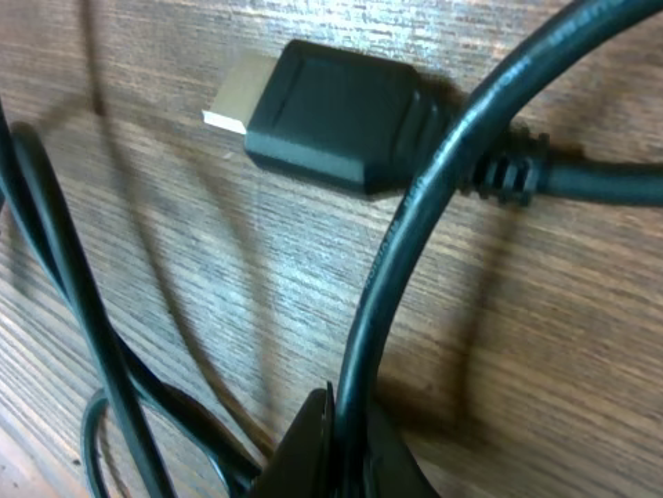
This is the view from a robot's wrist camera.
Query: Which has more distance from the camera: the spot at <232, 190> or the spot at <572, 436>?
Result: spot at <232, 190>
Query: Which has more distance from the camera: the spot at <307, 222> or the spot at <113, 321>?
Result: spot at <113, 321>
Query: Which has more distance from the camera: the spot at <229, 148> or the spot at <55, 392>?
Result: spot at <55, 392>
